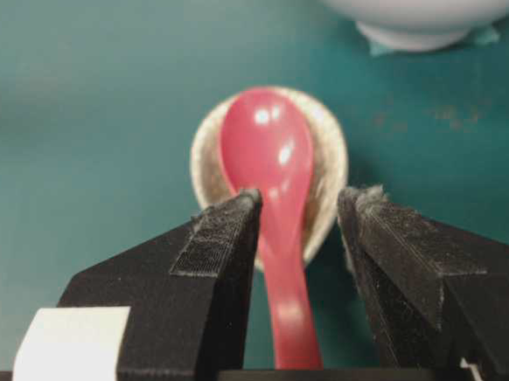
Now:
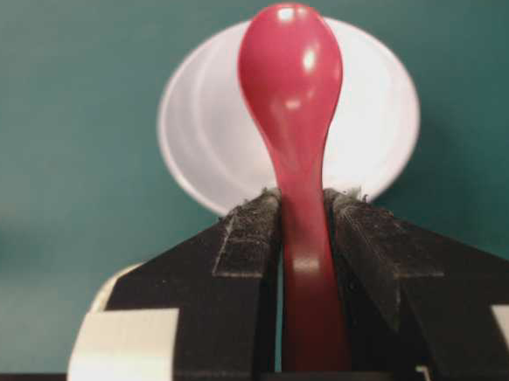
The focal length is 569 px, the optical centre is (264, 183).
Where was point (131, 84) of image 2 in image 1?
out of view
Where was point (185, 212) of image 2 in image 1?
[294, 67]
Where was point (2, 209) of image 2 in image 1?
[60, 78]
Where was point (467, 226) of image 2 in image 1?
out of view
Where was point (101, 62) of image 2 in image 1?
out of view
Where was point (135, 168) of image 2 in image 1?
[225, 29]
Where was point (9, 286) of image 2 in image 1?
[72, 154]
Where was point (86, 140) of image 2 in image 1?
[161, 8]
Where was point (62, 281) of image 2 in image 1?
[142, 145]
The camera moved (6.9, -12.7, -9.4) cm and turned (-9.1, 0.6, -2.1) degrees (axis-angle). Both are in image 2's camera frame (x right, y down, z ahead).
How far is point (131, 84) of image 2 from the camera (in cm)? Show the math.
Same point in image 1: out of view, so can't triangulate
Estimated depth ≈ 43.1 cm
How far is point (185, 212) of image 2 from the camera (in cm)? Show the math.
Same point in image 1: (294, 67)
Lens distortion: small
Without the rotation = (294, 67) rotated by (9.1, -0.6, 2.1) degrees = (295, -30)
Shift in y = -30 - 212 = -242 px
Pixels from centre = -30 - 183 = -213 px
Depth = (focal length · move down - pixels from centre · move ahead) / shift = (569 · (-12.7) - (-213) · (-9.4)) / (-242) = (-7226.3 - 2002.2) / (-242) = -9228.5 / (-242) = 38.1 cm
